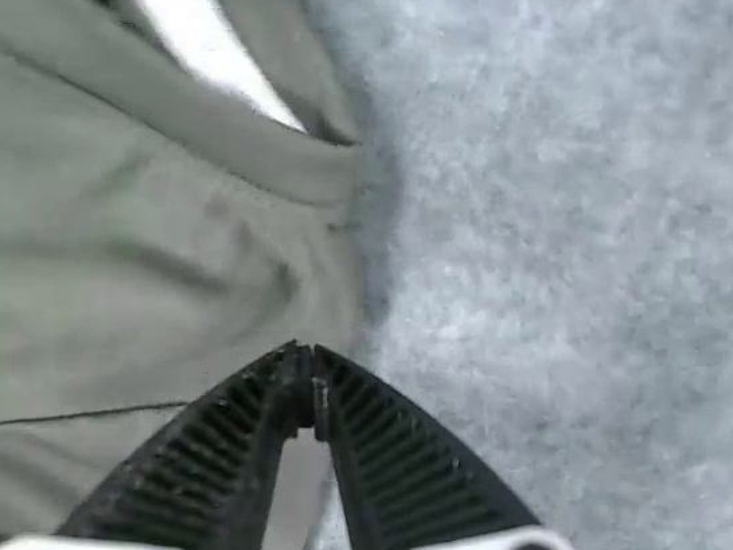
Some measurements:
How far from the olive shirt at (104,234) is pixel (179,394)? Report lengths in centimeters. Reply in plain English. The Euclidean distance from pixel (179,394) to the olive shirt at (104,234) measures 4.5 cm.
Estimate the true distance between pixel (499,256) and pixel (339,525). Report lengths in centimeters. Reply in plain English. Pixel (499,256) and pixel (339,525) sit about 9.1 cm from each other.
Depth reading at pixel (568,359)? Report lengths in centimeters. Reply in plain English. Pixel (568,359) is at a depth of 16.2 cm.
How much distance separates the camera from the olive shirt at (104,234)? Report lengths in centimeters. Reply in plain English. The camera depth at the olive shirt at (104,234) is 14.3 cm.
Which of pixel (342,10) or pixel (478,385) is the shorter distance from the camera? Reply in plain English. Checking pixel (342,10) against pixel (478,385), the one with less depth is pixel (342,10).
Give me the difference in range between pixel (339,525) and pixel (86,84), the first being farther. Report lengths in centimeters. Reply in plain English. With pixel (86,84) set to zero depth, pixel (339,525) sits at 4.5 cm.
